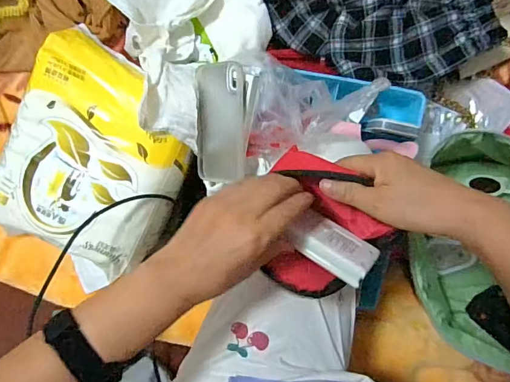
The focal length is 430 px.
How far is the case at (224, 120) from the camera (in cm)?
56.7
